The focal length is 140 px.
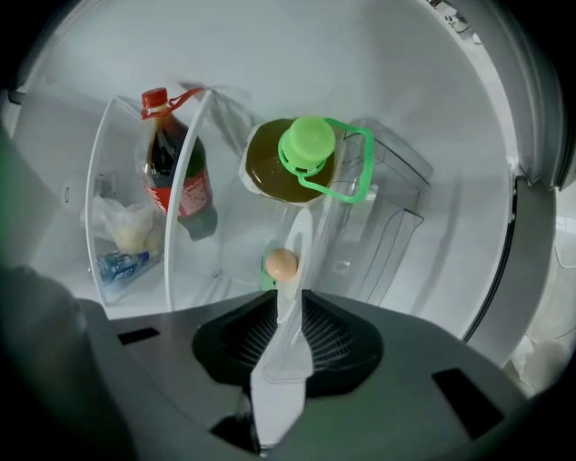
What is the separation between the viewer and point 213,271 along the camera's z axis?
1.413 ft

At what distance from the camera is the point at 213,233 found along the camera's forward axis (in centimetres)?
32.7

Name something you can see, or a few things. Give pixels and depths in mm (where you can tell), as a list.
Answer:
- fridge (387, 80)
- glossy green cap (307, 144): 73 mm
- oil bottle (270, 175): 116 mm
- egg (283, 264): 163 mm
- edge-on plate (298, 236)

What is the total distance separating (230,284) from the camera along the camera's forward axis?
414 mm

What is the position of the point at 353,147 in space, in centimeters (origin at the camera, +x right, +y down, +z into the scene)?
(6.9, -8.6, 12.2)

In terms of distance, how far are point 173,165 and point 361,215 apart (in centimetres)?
23.0

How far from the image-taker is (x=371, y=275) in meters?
0.16

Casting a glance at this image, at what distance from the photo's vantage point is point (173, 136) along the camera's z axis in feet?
0.38

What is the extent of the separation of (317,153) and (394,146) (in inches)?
4.76

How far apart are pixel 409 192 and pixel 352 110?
12.1 cm

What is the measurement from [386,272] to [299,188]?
0.16 metres

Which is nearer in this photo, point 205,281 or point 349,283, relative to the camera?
point 349,283

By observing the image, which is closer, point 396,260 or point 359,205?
point 359,205

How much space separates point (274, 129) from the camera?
11.1 centimetres

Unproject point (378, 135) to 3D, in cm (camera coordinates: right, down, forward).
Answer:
(9.7, -10.1, 11.3)

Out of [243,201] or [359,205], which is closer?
[359,205]

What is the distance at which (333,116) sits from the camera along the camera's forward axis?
124 millimetres

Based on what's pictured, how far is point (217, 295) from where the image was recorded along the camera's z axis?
0.34 metres
